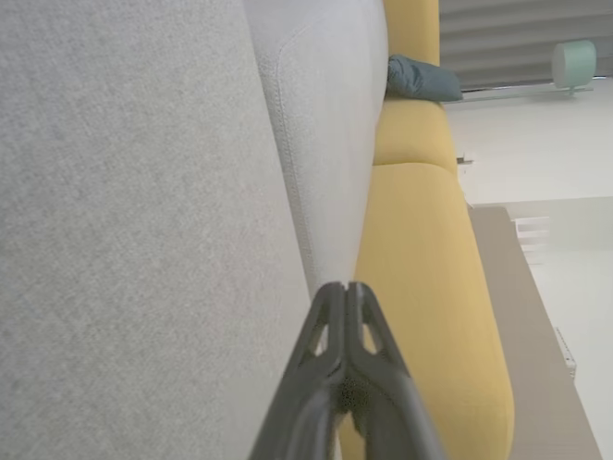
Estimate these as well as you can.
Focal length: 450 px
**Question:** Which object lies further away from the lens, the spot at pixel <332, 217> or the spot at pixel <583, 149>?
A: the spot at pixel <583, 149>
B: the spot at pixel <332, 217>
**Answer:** A

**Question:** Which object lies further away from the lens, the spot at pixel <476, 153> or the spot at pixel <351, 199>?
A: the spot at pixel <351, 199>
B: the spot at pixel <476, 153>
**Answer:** B

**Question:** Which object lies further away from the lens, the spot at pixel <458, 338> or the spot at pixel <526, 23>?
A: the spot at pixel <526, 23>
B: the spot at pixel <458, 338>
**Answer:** A

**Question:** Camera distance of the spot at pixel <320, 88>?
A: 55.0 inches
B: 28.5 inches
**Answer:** B

